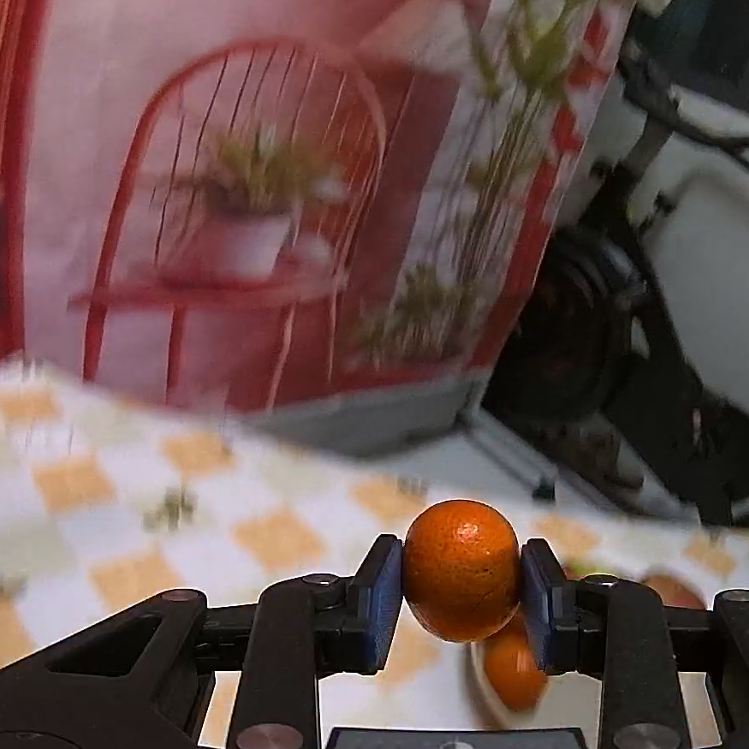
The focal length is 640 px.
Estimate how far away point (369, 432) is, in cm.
129.1
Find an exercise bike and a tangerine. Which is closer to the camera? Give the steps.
Exercise bike: pixel (591, 349), depth ≈ 140.9 cm
Tangerine: pixel (459, 546), depth ≈ 14.7 cm
Compare the depths: 14.7 < 140.9
Closer to the camera: tangerine
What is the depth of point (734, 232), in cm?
142.0
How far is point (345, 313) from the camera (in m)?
1.06
